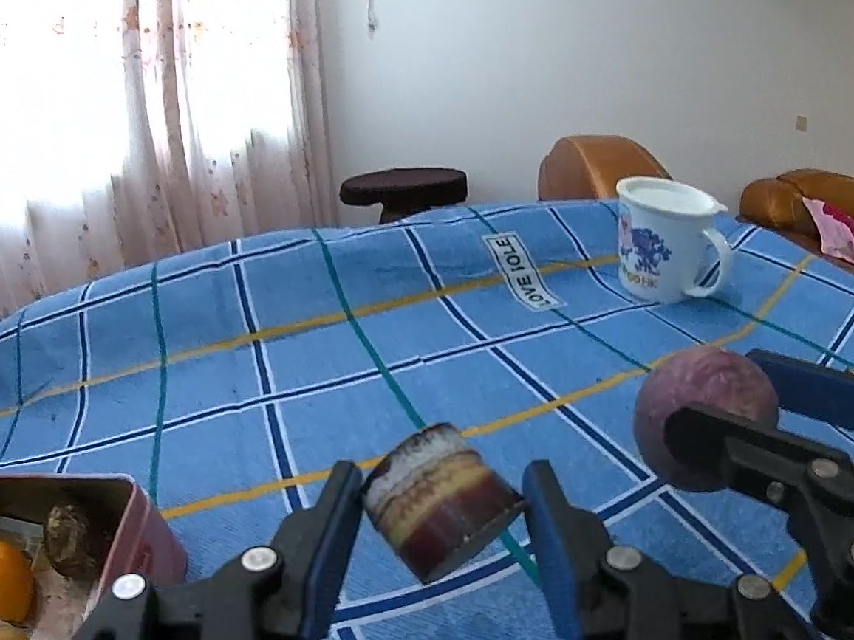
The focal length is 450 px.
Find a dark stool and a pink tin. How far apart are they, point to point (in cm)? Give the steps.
Dark stool: at (403, 188), depth ≈ 187.9 cm
Pink tin: at (148, 528), depth ≈ 14.3 cm
Gap in the image plane ≈ 81.6 cm
Depth gap = 187.9 - 14.3 = 173.6 cm
Total distance = √(gap in the image plane² + depth gap²) = √(81.6² + 173.6²) = 191.8 cm
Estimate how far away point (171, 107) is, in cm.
109.8
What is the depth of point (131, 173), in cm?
101.6
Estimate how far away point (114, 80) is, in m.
0.843
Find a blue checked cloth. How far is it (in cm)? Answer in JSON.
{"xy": [233, 387], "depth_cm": 28.3}
